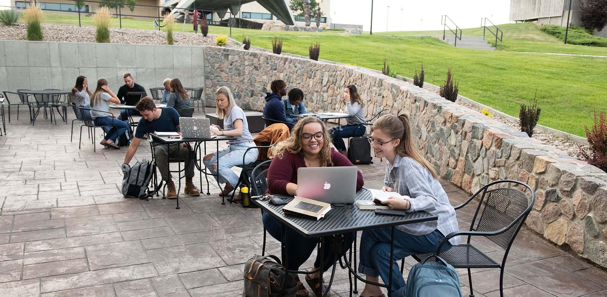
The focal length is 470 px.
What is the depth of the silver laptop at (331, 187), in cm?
289.8
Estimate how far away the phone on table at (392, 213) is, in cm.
278.7
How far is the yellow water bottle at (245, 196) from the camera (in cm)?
541.0
